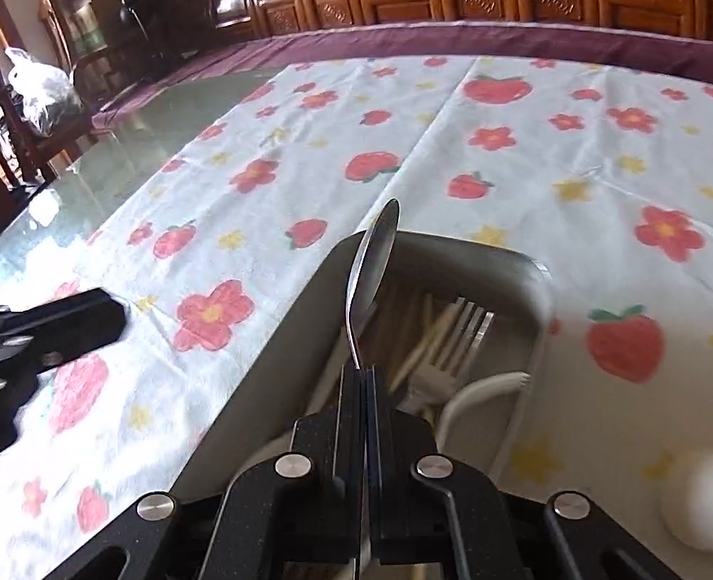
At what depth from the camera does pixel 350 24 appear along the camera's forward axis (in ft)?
3.928

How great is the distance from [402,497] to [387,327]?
183 millimetres

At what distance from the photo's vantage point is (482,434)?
20.4cm

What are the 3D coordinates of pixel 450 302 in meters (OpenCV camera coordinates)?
(0.054, 0.007, 0.249)

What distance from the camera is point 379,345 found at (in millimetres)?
251

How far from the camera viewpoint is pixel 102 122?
127.3 cm

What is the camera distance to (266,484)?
7.3cm

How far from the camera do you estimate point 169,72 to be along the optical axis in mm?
1381

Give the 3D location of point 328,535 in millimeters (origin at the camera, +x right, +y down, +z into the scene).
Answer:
(-5, 43, 68)

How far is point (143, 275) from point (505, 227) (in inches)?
12.15

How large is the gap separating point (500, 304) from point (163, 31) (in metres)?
1.865

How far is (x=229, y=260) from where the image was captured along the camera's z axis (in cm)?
34.7

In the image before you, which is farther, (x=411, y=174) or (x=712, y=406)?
(x=411, y=174)

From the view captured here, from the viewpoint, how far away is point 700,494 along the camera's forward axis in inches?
5.69

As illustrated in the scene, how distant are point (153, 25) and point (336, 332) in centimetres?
176.6

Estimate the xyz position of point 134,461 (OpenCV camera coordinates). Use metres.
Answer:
(-0.141, 0.110, 0.238)

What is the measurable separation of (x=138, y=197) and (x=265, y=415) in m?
0.391

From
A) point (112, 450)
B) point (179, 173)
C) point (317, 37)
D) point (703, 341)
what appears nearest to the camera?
point (703, 341)

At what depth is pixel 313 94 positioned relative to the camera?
550mm

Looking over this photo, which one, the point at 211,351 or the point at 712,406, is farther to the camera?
the point at 211,351

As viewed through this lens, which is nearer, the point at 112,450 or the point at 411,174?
the point at 112,450

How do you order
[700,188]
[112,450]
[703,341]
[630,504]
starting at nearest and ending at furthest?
[630,504] < [703,341] < [112,450] < [700,188]

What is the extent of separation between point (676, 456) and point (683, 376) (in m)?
0.047
